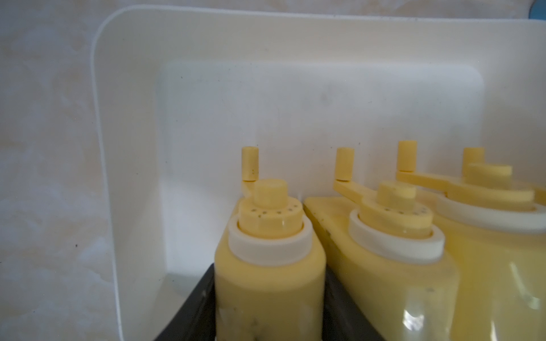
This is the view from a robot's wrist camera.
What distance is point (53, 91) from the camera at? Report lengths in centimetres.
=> Depth: 12.9 centimetres.
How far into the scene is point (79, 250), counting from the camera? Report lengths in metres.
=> The depth is 0.141 metres.
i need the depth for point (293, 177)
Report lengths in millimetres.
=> I'd estimate 146 millimetres.
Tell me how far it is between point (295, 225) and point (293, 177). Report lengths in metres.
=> The distance is about 0.076 metres.
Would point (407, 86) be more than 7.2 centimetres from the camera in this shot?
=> yep
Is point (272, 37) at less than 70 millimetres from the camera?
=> nope
